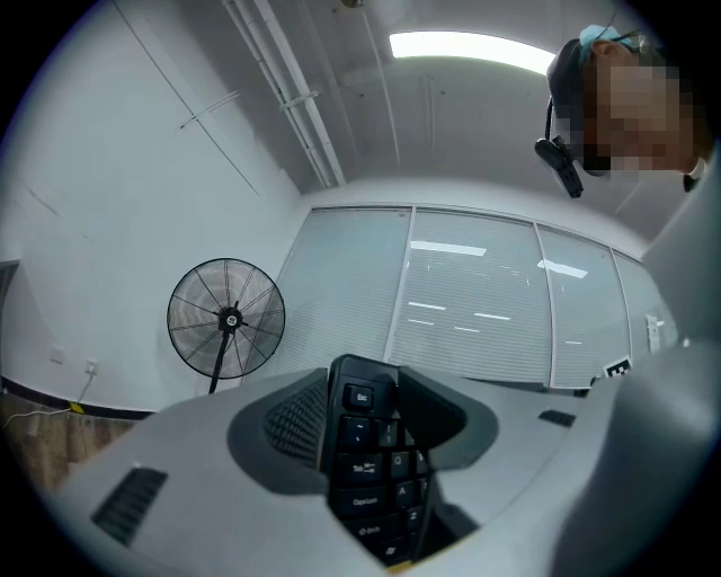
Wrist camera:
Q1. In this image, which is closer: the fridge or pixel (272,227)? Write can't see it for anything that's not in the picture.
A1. can't see it

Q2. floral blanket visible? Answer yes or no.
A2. no

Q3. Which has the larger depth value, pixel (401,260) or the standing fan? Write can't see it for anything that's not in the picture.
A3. pixel (401,260)

